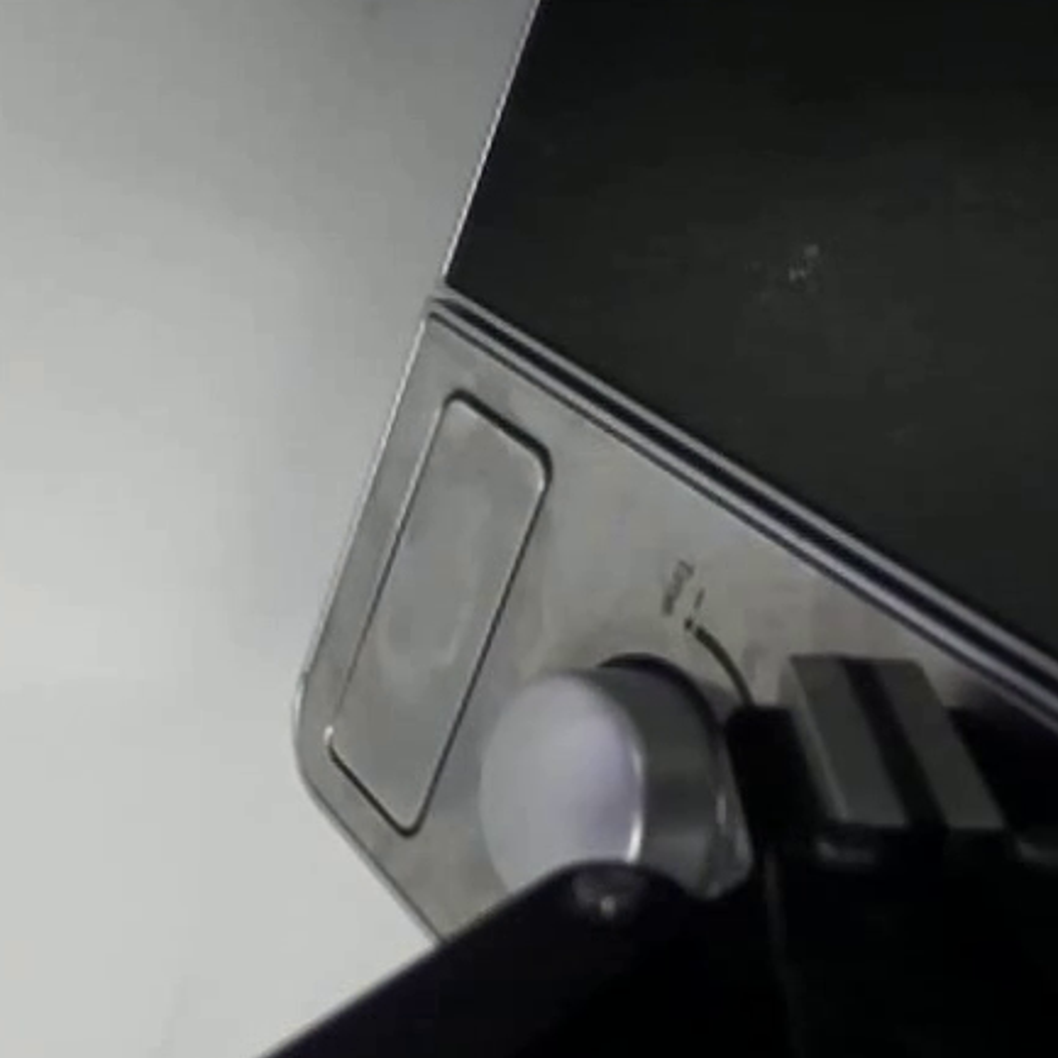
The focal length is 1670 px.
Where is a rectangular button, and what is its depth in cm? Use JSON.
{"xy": [482, 480], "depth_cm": 23.2}
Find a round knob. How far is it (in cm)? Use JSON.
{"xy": [602, 780], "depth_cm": 19.2}
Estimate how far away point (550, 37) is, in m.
0.231
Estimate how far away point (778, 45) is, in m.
0.199
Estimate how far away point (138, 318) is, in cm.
23.3
